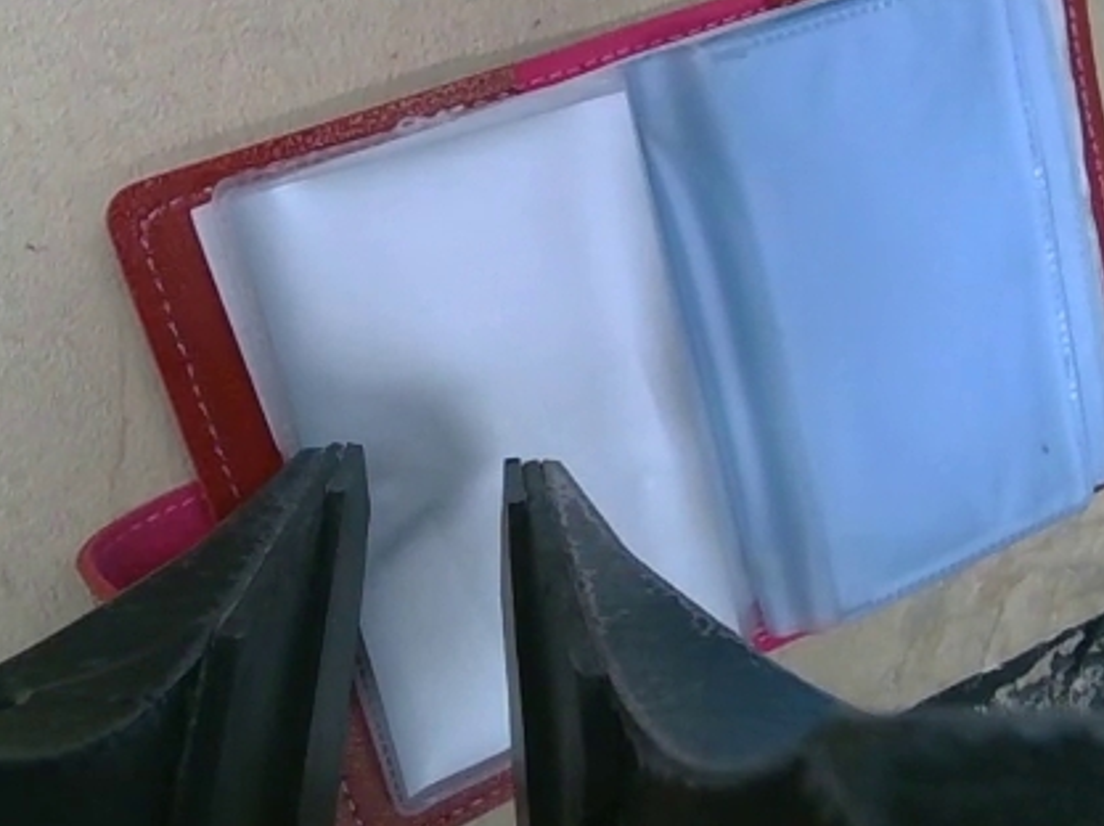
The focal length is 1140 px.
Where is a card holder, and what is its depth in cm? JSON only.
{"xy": [687, 218], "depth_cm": 16.5}
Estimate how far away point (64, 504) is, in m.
0.151
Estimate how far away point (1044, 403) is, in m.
0.189
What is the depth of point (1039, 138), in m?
0.182
